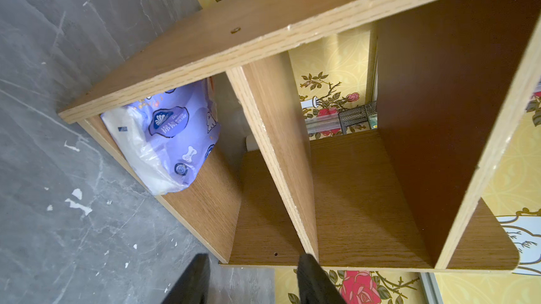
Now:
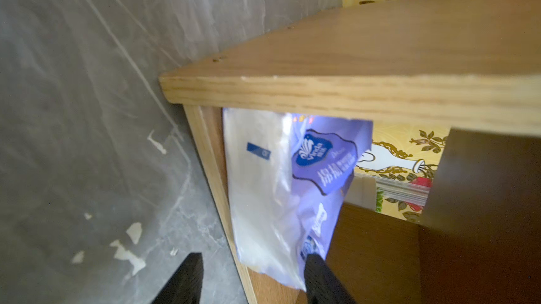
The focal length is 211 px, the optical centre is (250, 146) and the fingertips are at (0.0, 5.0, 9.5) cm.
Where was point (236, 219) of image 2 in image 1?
[135, 170]
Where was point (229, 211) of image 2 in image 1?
[133, 169]
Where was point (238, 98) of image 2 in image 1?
[96, 109]
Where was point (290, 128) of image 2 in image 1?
[134, 112]
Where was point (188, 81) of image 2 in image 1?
[72, 110]
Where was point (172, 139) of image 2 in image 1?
[80, 142]
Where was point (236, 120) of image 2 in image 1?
[109, 119]
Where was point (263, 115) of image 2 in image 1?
[116, 111]
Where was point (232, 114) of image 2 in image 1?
[106, 117]
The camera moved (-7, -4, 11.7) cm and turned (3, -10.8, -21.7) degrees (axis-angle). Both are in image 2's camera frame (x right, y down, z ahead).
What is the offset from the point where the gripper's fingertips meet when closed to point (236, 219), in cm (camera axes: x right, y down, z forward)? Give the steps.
In image 1: (135, 170)
Lens distortion: small
With the camera's turn undone = (135, 170) rotated by (-3, 10.8, 21.7) degrees = (179, 145)
Parallax in y = 145 - 219 = -74 px
Pixels from centre = 145 - 146 = -1 px
Depth = (focal length * move down - pixels from centre * move ahead) / parallax = (211 * (-4) - (-1) * 11.7) / (-74) = (-844 - (-11.7)) / (-74) = -832.3 / (-74) = 11.2 cm
Right of the camera ≈ -0.8 cm
Down from the camera ≈ 3.6 cm
Offset = (right, down, depth) - fingertips = (-0.8, 3.6, 11.2) - (0.0, 5.0, 9.5) = (-0.8, -1.4, 1.7) cm
Between the fingers? no
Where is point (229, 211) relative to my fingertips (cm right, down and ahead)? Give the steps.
In image 1: (133, 169)
Lens distortion: small
With the camera's turn undone = (133, 169) rotated by (-3, 10.8, 21.7) degrees = (178, 143)
Parallax in y = 143 - 211 = -68 px
Pixels from centre = 143 - 146 = -3 px
Depth = (focal length * move down - pixels from centre * move ahead) / parallax = (211 * (-4) - (-3) * 11.7) / (-68) = (-844 - (-35.1)) / (-68) = -808.9 / (-68) = 11.9 cm
Right of the camera ≈ -1.1 cm
Down from the camera ≈ 3.5 cm
Offset = (right, down, depth) - fingertips = (-1.1, 3.5, 11.9) - (0.0, 5.0, 9.5) = (-1.1, -1.5, 2.4) cm
Between the fingers? no
